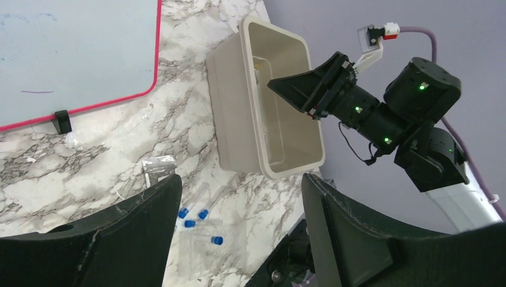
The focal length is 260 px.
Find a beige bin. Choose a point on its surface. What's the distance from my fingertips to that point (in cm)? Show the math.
Where the fingertips would meet: pixel (242, 179), depth ≈ 14.9 cm
Beige bin: pixel (266, 155), depth ≈ 43.5 cm
Ahead = object depth - fingertip depth = 43.5 - 14.9 = 28.6 cm
Right of the fingertips ≈ 2.6 cm
Down from the fingertips ≈ -0.4 cm
Total distance = √(ahead² + right² + down²) = √(28.6² + 2.6² + (-0.4)²) = 28.7 cm
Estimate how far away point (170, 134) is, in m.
0.470
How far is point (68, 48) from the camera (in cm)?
28.6
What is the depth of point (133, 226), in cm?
8.7
